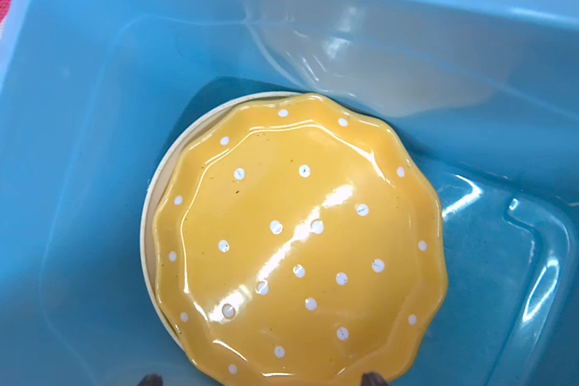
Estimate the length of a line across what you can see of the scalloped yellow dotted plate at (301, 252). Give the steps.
Actual size: about 19.6 cm
Edges: (171, 335), (416, 167)
Size in the image = sqrt((416 - 171)^2 + (335 - 167)^2) = 297 px
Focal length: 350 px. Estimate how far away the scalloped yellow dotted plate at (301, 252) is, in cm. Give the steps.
Depth = focal length * actual size / size in the image = 350 * 19.6 / 297 = 23.1 cm
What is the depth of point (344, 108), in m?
0.229
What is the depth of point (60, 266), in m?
0.236
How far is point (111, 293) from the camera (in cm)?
25.9
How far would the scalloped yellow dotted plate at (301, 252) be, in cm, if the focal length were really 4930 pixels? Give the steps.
Depth = focal length * actual size / size in the image = 4930 * 19.6 / 297 = 325.3 cm
